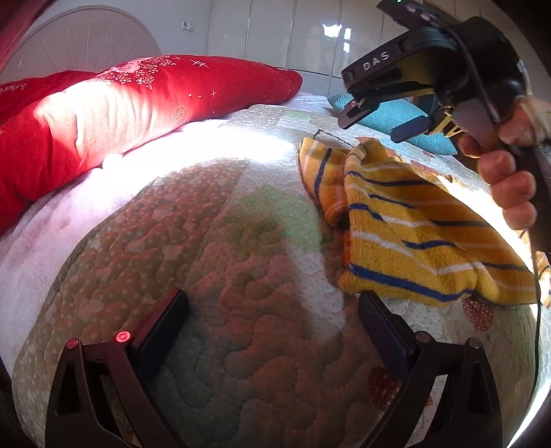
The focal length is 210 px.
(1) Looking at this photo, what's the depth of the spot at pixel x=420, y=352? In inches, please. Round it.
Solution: 2
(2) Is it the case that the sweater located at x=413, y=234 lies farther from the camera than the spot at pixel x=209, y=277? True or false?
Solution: True
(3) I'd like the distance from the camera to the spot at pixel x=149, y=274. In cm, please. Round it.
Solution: 11
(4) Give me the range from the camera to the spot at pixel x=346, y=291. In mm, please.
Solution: 111
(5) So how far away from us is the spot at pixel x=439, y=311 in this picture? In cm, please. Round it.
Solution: 11
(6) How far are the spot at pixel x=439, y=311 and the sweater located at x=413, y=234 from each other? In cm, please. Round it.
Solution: 6
